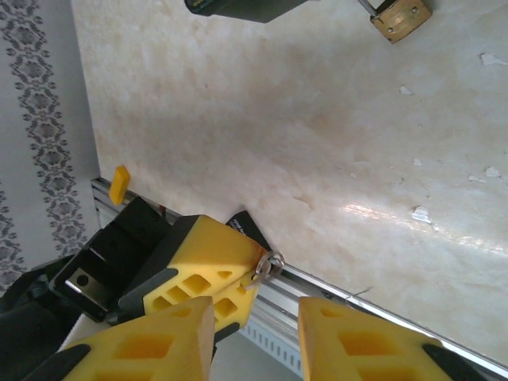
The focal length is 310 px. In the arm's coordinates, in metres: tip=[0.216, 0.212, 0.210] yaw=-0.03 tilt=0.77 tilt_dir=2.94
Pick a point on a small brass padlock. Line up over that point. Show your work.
Small brass padlock: pixel (401, 16)
Spot straight below the gripper: (441, 177)
Gap right in the picture: about -0.037 m
Gap up in the picture: about 0.109 m
Picture right, in the arm's axes = (cos(yaw), sin(yaw)) = (cos(-0.03), sin(-0.03)) = (1.000, -0.030)
Picture up, in the arm's axes = (-sin(yaw), cos(yaw)) = (0.030, 1.000)
Move = gap right * picture right + gap up * picture up = -0.037 * (1.000, -0.030) + 0.109 * (0.030, 1.000) = (-0.034, 0.110) m
New position = tip + move = (0.216, 0.212) + (-0.034, 0.110) = (0.182, 0.322) m
Distance to move = sqrt((-0.034)^2 + 0.110^2) = 0.115 m
Already lined up (within 0.02 m)? 0.115 >= 0.02, so no
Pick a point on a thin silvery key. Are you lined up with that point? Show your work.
Thin silvery key: pixel (265, 267)
Spot straight below the gripper: (441, 177)
Gap right in the picture: about -0.028 m
Gap up in the picture: about -0.013 m
Picture right, in the arm's axes = (cos(yaw), sin(yaw)) = (cos(-0.03), sin(-0.03)) = (1.000, -0.030)
Picture up, in the arm's axes = (-sin(yaw), cos(yaw)) = (0.030, 1.000)
Move = gap right * picture right + gap up * picture up = -0.028 * (1.000, -0.030) + (-0.013) * (0.030, 1.000) = (-0.028, -0.012) m
New position = tip + move = (0.216, 0.212) + (-0.028, -0.012) = (0.188, 0.200) m
Distance to move = sqrt((-0.028)^2 + (-0.012)^2) = 0.030 m
Lined up (within 0.02 m)? 0.030 >= 0.02, so no
